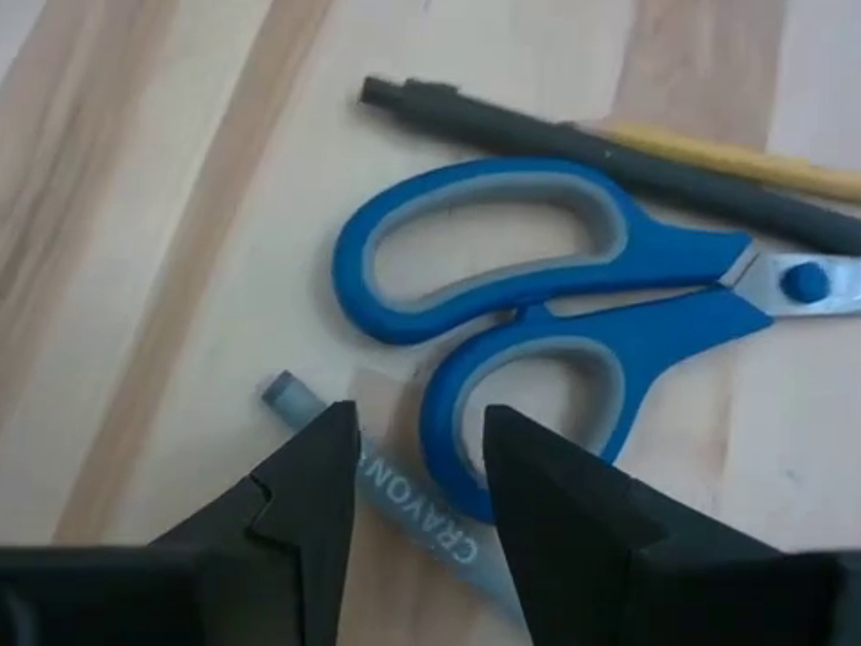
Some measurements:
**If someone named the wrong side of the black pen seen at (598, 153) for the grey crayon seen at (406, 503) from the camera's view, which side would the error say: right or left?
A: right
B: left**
A: right

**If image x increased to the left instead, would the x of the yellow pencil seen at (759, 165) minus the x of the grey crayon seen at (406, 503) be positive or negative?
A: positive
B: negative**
B: negative

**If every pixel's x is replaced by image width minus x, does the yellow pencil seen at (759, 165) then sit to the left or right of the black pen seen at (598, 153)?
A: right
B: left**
B: left

